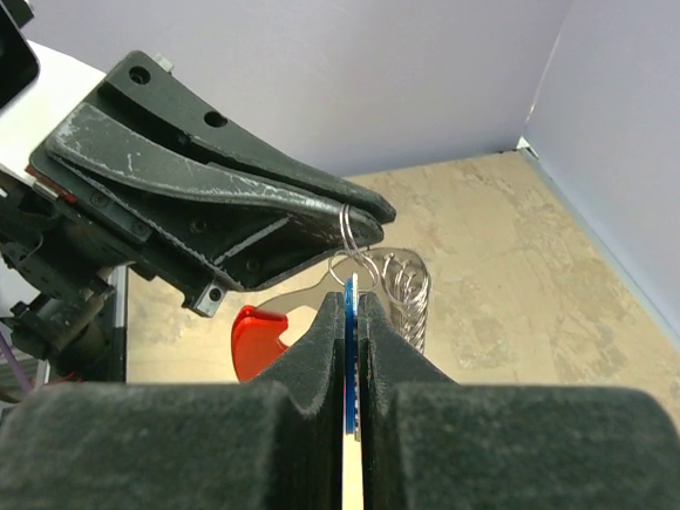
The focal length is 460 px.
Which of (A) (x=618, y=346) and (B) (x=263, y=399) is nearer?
(B) (x=263, y=399)

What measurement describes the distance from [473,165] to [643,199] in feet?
0.931

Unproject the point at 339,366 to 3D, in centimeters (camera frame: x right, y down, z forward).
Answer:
(0.0, 2.2, 9.1)

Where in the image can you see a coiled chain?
(409, 287)

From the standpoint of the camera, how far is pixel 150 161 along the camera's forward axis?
0.567ft

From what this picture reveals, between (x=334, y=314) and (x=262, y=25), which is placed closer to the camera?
(x=334, y=314)

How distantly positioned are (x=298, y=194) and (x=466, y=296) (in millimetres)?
529

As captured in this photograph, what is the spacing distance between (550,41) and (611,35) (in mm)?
117

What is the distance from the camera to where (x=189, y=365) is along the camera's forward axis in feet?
1.918

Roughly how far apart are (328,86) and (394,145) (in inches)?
7.16

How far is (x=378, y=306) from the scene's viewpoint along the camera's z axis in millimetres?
130

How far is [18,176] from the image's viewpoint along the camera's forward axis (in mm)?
180

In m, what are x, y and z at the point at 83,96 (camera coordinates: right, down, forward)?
(-0.103, -0.064, 0.187)

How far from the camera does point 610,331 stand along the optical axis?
618mm

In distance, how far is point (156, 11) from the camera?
0.578m

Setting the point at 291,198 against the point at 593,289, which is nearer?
the point at 291,198

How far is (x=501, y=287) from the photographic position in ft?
2.175

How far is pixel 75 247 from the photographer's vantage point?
0.942 ft
